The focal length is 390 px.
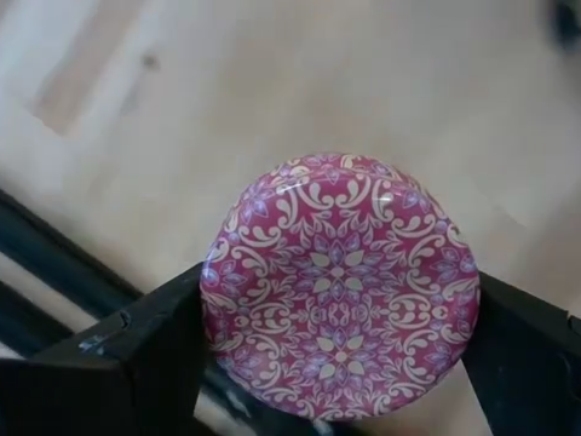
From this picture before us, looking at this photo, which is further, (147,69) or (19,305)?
(19,305)

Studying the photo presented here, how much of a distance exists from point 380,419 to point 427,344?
0.185m

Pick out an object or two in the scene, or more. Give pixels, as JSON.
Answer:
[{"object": "pink patterned glass candle holder", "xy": [340, 285]}]

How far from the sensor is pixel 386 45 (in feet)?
0.622

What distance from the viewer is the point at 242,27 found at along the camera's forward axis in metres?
0.195

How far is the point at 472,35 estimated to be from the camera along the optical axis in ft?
0.606

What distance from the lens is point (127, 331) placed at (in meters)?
0.069

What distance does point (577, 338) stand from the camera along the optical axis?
0.064 m

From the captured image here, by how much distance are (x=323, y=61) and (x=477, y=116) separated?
8.1 centimetres

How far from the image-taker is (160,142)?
21.4 cm

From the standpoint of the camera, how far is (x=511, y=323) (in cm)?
7.6

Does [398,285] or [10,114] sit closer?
[398,285]

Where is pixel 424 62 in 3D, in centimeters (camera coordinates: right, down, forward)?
(6.5, -7.6, 19.0)

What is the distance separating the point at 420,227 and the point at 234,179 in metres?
0.149

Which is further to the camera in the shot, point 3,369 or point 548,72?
point 548,72

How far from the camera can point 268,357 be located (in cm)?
8.9

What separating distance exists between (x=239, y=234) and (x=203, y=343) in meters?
0.030

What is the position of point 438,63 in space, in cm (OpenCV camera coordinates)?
(7.2, -7.5, 18.9)
